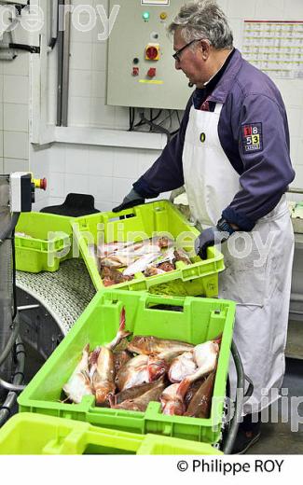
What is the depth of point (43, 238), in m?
2.104
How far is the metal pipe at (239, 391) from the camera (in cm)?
123.3
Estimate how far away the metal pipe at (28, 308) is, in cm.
185.5
